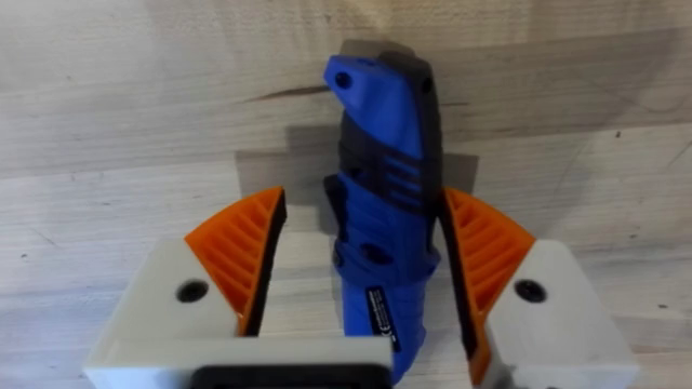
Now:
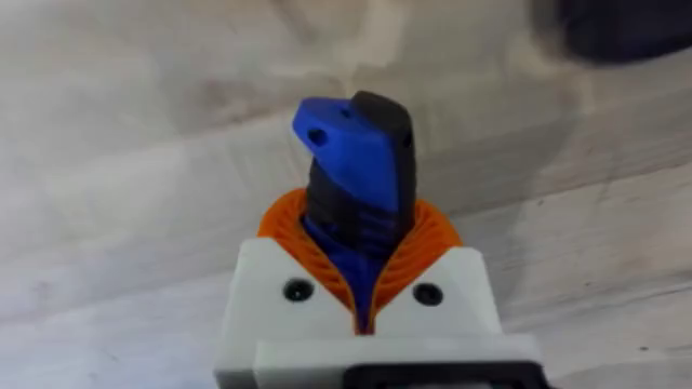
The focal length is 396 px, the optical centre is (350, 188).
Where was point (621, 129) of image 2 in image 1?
out of view
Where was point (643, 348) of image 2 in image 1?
[662, 306]
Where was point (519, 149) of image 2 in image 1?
[619, 60]
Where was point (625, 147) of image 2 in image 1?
out of view
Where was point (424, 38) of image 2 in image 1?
out of view
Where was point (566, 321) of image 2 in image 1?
[592, 270]
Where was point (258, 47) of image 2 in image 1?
out of view
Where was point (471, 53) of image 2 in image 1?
out of view
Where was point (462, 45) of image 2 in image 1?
out of view
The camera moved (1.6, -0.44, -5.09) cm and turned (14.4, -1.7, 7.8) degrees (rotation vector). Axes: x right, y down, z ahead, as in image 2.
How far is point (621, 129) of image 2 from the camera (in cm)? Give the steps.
In image 1: out of view, so can't triangulate
Depth by eye ≈ 21.3 cm
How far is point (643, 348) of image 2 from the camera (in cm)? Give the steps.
In image 1: (662, 306)
Lens distortion: small
Corrected for the turn = (662, 306) rotated by (-14.4, 1.7, -7.8) degrees = (738, 378)
Shift in x = 738 - 643 = 95 px
Pixels from centre = 738 - 350 = 388 px
Depth = (focal length * move right - pixels from centre * move ahead) / shift = (396 * 1.6 - 388 * (-5.09)) / 95 = (633.6 - (-1974.92)) / 95 = 2608.52 / 95 = 27.5 cm
